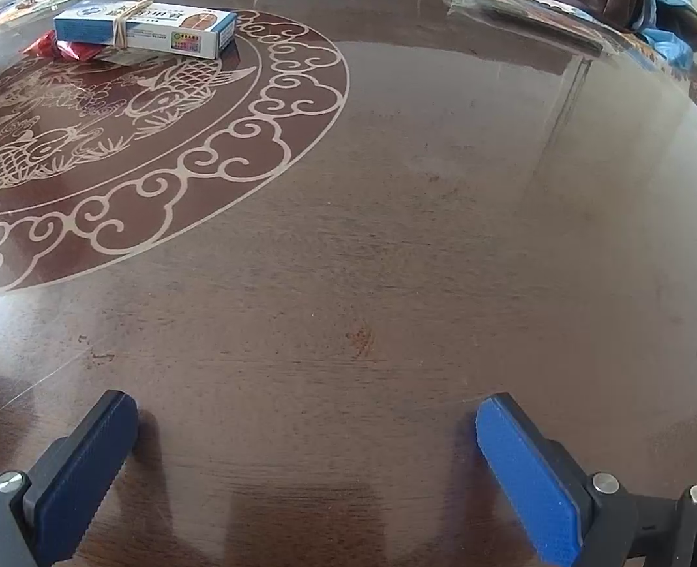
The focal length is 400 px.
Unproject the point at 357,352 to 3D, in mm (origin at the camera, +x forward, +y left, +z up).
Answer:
(126, -3, -22)

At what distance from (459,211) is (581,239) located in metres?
0.063

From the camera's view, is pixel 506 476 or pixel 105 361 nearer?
pixel 506 476

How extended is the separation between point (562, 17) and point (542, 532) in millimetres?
564

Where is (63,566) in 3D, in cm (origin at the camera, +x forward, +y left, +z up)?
(7.5, 8.2, -8.7)

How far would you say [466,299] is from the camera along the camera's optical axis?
14.1 cm

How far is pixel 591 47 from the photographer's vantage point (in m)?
0.350

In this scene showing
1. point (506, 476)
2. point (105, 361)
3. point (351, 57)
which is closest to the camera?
point (506, 476)

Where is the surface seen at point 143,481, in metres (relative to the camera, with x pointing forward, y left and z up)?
(0.096, 0.058, -0.058)

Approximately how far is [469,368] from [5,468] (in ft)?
0.530

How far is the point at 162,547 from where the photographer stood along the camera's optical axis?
0.086 meters

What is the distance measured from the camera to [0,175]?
161 millimetres

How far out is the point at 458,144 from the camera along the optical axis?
0.635 feet

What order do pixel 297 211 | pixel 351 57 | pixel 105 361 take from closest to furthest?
pixel 105 361
pixel 297 211
pixel 351 57

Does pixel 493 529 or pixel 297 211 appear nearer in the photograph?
pixel 493 529

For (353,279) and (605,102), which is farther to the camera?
(605,102)

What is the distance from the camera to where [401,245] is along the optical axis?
15.2 cm

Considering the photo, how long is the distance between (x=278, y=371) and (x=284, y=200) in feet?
0.239

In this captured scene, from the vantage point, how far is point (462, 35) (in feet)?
0.958

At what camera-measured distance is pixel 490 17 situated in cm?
34.0

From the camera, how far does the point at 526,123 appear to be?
0.711 ft

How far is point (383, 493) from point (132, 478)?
7.3 cm

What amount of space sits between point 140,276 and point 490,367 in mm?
128
